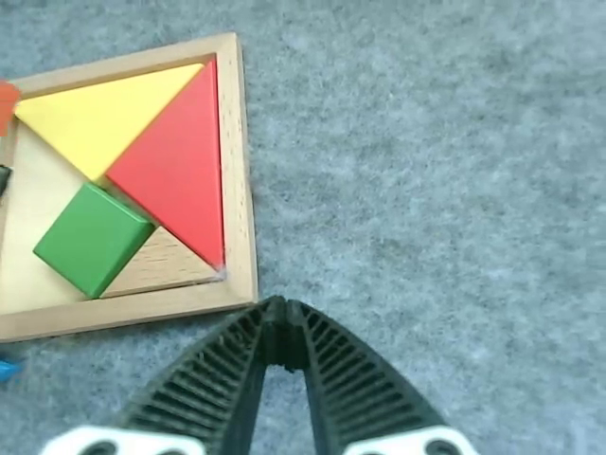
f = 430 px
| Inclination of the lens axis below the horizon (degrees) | 68 |
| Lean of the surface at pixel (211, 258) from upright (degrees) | 86 |
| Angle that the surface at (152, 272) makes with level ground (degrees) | 1 |
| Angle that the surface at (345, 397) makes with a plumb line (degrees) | 39 |
